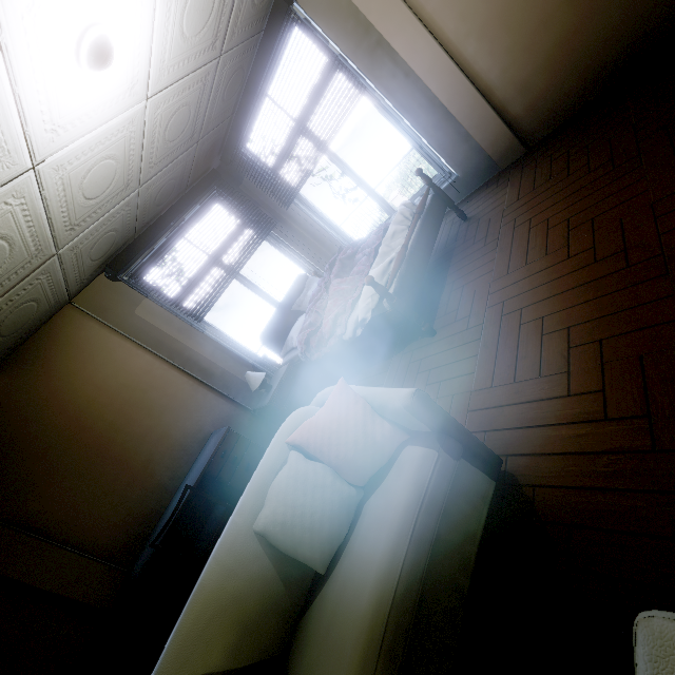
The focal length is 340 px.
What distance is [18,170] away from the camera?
1.88 meters

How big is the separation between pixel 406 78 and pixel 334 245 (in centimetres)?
250

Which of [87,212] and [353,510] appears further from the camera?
[87,212]

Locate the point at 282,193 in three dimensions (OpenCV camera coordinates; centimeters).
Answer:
(-79, -205, 480)

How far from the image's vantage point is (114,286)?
3854 millimetres

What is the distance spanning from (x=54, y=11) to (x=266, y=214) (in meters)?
3.54

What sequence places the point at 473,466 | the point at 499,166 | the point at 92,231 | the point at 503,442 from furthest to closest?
the point at 499,166 → the point at 92,231 → the point at 503,442 → the point at 473,466

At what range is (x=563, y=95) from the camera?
10.1 feet

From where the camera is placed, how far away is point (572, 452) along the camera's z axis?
1.42 m

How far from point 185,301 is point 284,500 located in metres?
3.18

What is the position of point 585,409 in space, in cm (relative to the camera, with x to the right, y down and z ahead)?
(109, 32, 148)

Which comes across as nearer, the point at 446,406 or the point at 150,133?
the point at 446,406

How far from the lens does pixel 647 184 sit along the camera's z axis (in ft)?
6.41

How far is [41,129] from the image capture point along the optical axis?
184 cm

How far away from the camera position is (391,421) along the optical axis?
5.35 ft

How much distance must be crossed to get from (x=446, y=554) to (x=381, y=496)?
0.33 m

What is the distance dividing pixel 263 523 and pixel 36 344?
10.8 feet

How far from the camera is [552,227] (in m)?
2.43

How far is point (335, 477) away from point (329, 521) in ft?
0.59

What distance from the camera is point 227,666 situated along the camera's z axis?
1282 mm

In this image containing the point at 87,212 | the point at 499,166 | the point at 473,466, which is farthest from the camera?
the point at 499,166

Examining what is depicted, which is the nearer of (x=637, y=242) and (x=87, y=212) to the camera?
(x=637, y=242)

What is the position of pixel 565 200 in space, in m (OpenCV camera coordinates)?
(1.68, -1.00, 2.48)
